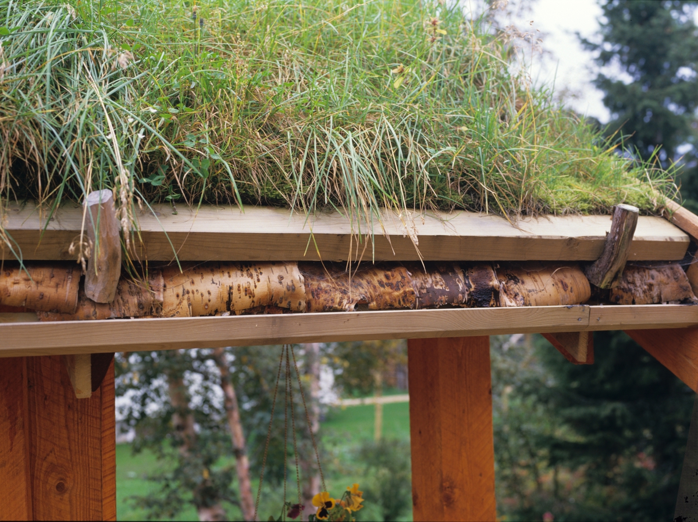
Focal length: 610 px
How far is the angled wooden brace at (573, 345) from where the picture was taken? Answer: 1061 mm.
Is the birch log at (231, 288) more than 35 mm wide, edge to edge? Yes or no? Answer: Yes.
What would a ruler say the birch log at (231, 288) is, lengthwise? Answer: 198 mm.
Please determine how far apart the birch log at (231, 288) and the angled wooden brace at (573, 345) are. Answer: 603 mm.
